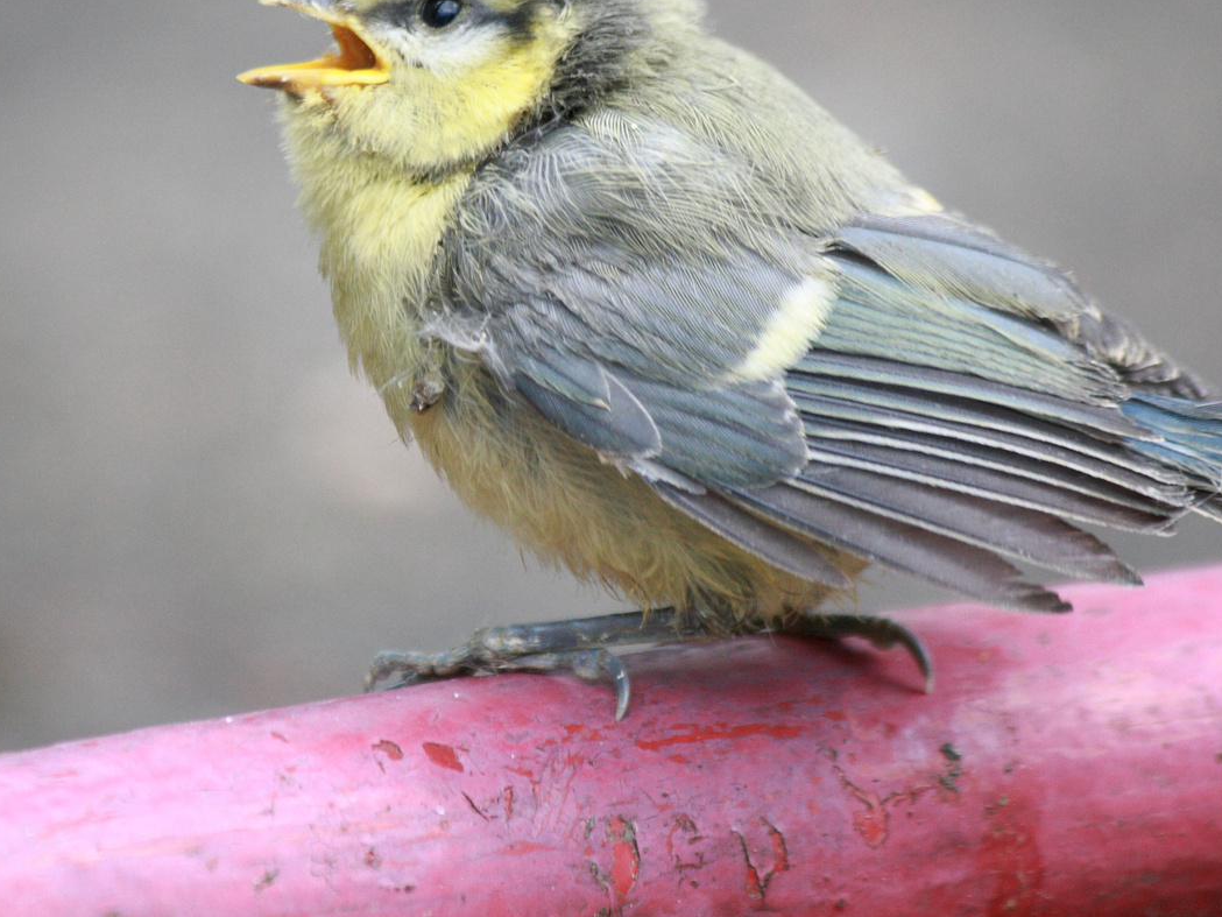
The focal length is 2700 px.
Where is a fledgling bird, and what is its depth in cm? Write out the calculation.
Pixel: (701, 304)
Opposite edges: (272, 2), (1131, 584)
Size in pixels = sqrt((1131 - 272)**2 + (584 - 2)**2) = 1038 px
Physical size ~ 8.2 cm
Depth = focal length * physical size / size in pixels = 2700 * 8.2 / 1038 = 21.3 cm
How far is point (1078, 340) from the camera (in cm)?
21.7
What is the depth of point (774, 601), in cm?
21.3
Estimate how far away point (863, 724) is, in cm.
20.2
